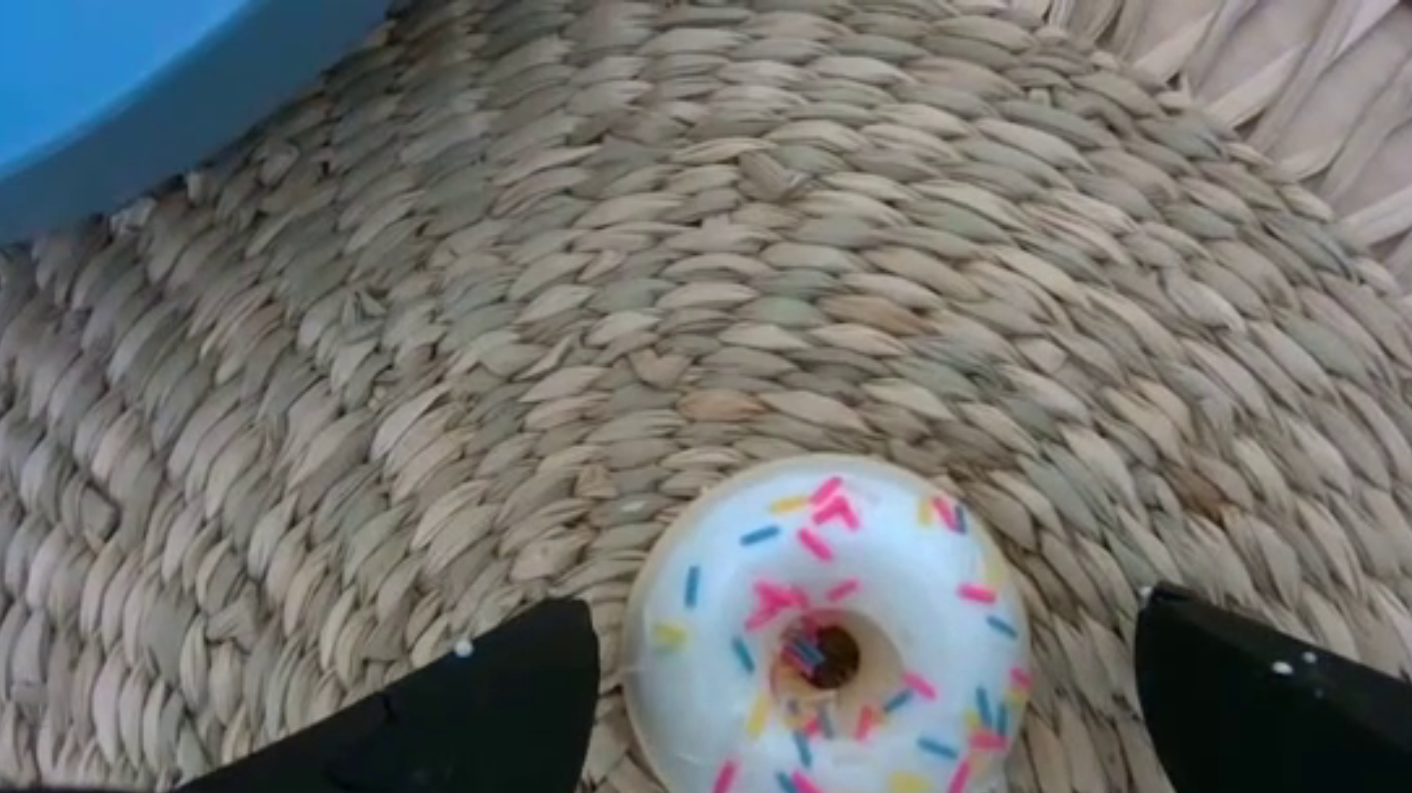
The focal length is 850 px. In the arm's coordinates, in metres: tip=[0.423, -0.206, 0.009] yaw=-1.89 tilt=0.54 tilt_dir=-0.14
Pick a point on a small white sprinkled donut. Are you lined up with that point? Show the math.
Small white sprinkled donut: pixel (823, 622)
Going straight down, the gripper lands at: (867, 618)
Error right in the image ≈ -0.005 m
Error up in the image ≈ -0.001 m
Image right, in the arm's axes = (cos(yaw), sin(yaw)) = (cos(-1.89), sin(-1.89)) = (-0.314, -0.949)
Image up, in the arm's axes = (-sin(yaw), cos(yaw)) = (0.949, -0.314)
Move = error right × image right + error up × image up = -0.005 × (-0.314, -0.949) + (-0.001) × (0.949, -0.314) = (0.001, 0.005) m
Target = tip + move = (0.423, -0.206) + (0.001, 0.005) = (0.424, -0.201) m
Length of the move = √(0.001² + 0.005²) = 0.005 m
Lined up (within 0.02 m)? 0.005 < 0.02, so yes
